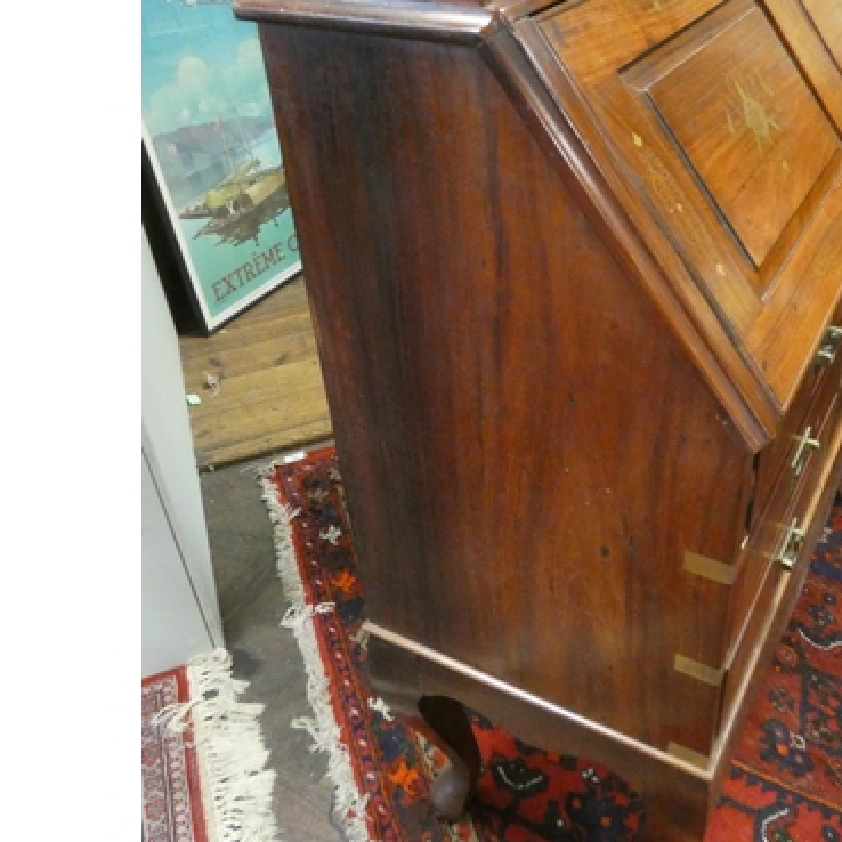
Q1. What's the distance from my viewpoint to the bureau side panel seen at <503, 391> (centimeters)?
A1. 111.2 cm

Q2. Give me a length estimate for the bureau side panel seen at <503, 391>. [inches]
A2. 29.2 in

